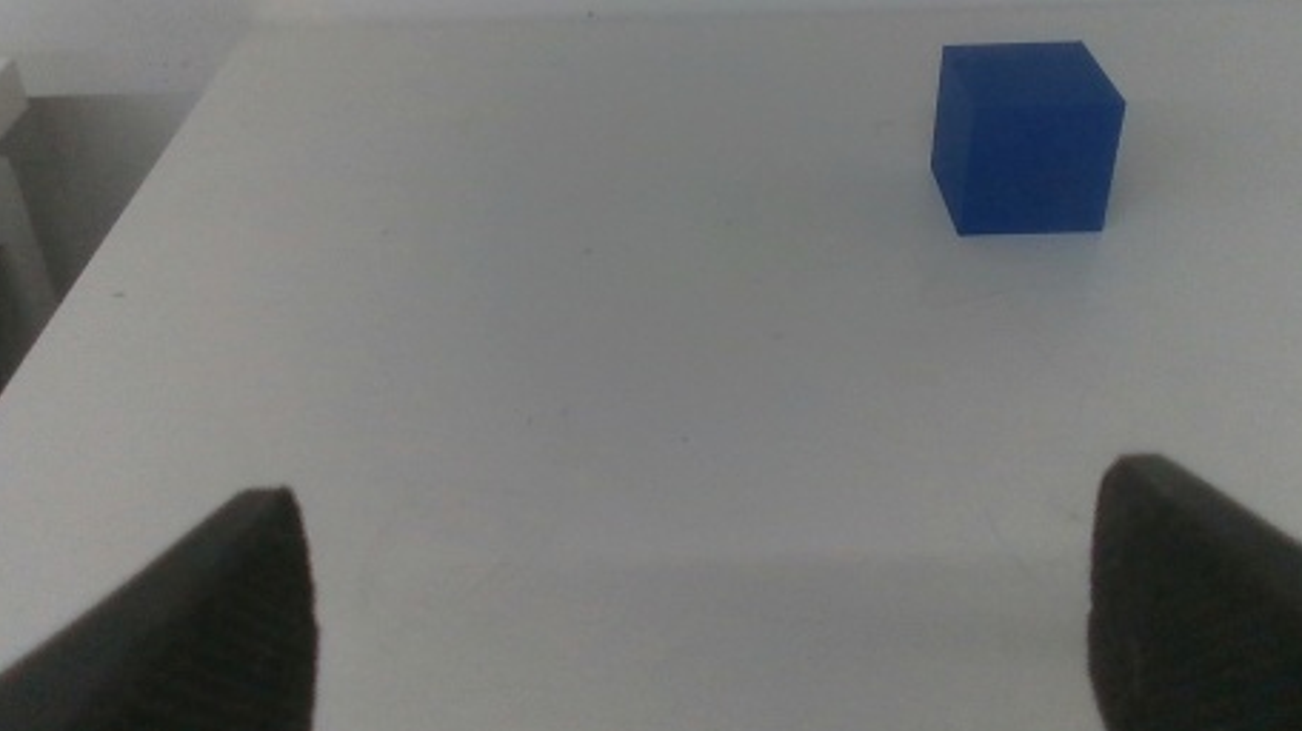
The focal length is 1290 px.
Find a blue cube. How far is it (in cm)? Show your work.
Pixel: (1029, 98)
Edges: (1027, 44), (1027, 232)
Size in pixels = 232 - 44 = 188 px
True size ≈ 6.9 cm
Distance from the camera = focal length · true size / size in pixels = 1290 · 6.9 / 188 = 47.3 cm
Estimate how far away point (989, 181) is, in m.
0.45
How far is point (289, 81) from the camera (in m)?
0.60
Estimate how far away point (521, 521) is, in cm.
34.8
